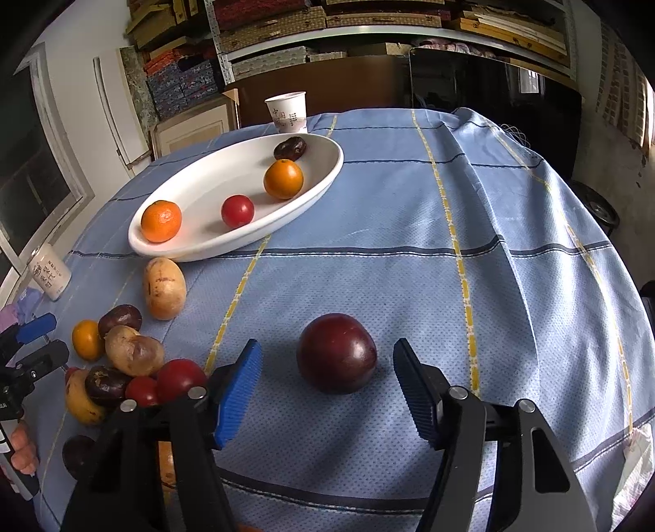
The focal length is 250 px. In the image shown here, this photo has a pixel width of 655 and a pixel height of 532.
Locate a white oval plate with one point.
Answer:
(197, 184)

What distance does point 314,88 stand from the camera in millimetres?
956

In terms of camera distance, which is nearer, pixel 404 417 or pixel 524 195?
pixel 404 417

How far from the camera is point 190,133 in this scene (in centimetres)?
109.3

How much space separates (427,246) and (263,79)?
1.301 metres

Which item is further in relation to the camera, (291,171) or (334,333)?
(291,171)

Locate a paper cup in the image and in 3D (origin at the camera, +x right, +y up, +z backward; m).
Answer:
(287, 111), at (-0.072, 0.286, -0.358)

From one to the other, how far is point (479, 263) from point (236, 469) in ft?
0.665

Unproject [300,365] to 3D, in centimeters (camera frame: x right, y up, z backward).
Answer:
(-1.4, -4.1, -11.4)

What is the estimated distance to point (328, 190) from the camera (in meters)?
0.252

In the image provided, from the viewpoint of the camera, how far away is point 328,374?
0.105 metres

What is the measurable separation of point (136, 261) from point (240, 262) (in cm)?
15.7

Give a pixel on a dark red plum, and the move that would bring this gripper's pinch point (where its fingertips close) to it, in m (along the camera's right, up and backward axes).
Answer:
(337, 358), offset (0.002, 0.002, 0.024)

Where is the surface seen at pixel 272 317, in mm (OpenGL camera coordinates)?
(-37, -25, -160)

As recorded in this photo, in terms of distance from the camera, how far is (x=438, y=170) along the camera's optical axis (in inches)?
10.15

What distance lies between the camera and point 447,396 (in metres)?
0.070

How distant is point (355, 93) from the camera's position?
0.952 metres

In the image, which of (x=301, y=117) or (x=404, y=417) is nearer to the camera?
(x=404, y=417)

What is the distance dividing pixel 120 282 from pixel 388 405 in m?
0.292

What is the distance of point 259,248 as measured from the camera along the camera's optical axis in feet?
0.677
